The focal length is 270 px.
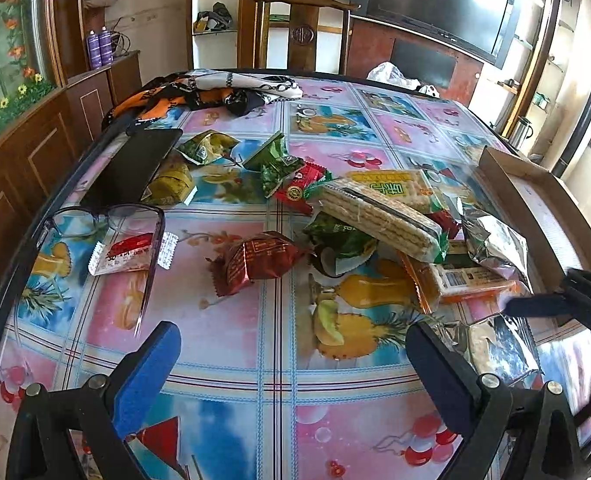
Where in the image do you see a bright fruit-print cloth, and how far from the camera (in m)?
(225,343), 0.158 m

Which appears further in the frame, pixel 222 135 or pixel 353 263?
pixel 222 135

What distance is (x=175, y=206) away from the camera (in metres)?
0.234

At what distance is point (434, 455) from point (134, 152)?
41.4 centimetres

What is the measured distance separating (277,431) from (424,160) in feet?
1.200

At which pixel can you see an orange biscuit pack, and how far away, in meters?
(460, 278), 0.184 meters

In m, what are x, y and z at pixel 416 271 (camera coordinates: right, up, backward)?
(0.093, -0.024, -0.191)

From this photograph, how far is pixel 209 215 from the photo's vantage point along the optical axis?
0.230 m

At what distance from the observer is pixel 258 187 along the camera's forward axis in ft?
0.853

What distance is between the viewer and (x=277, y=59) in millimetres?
1300

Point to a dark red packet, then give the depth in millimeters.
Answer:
[255, 261], 166 millimeters

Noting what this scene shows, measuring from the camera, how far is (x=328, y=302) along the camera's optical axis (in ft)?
0.609

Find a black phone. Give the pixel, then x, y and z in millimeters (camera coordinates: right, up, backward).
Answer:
(134,165), at (-184, 86, -258)

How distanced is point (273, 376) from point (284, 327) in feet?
0.112

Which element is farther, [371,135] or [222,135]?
[371,135]

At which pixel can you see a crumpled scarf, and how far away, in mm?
(216,91), 387 mm

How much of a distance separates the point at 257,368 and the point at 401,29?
5.771 feet

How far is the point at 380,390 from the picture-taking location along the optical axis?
0.145 metres

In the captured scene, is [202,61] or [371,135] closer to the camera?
[371,135]

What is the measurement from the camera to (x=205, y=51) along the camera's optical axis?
1139 millimetres

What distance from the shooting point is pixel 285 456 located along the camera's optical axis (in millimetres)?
115

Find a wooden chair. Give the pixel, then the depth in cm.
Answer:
[303,30], 86.0 cm

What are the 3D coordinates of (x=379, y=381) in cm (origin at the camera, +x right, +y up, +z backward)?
(5.5, -9.1, -15.0)
